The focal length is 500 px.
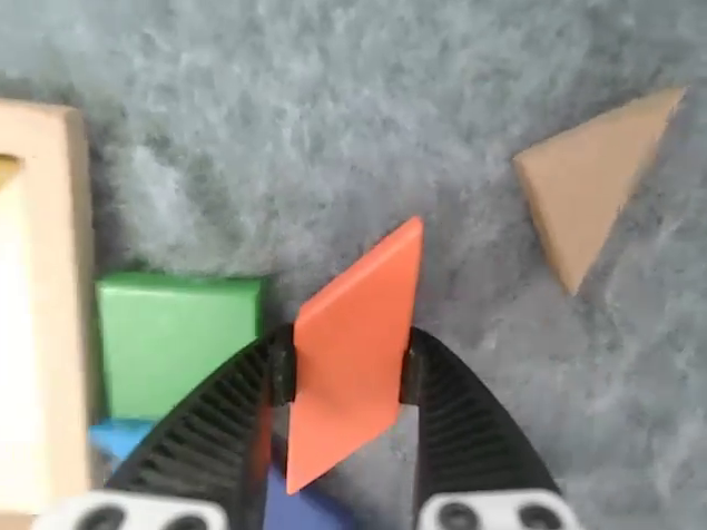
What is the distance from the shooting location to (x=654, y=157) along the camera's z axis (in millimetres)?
112

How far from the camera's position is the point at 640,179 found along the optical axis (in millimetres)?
113

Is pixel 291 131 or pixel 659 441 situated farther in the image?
pixel 659 441

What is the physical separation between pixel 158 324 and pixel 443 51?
0.084 m

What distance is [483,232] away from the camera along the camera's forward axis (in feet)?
0.381

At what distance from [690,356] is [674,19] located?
0.260ft

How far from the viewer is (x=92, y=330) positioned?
116 millimetres

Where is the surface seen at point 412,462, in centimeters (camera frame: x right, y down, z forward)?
(1.6, 5.3, 13.8)

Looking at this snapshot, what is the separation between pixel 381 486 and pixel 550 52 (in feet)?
0.377

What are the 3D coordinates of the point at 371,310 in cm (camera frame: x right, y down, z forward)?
(0.4, 1.0, 10.9)

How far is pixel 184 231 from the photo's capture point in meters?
0.111

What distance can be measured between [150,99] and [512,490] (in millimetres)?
99

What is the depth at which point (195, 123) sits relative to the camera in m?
0.106

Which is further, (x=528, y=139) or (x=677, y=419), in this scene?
(x=677, y=419)

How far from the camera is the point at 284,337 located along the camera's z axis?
0.112 metres

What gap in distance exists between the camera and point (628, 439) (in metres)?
0.135

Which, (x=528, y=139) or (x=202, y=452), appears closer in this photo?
(x=202, y=452)

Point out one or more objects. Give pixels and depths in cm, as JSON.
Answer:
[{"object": "green square", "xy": [175, 344], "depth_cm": 11.4}, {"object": "tan triangle", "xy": [587, 183], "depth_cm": 10.5}, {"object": "orange parallelogram", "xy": [357, 321], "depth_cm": 11.0}]
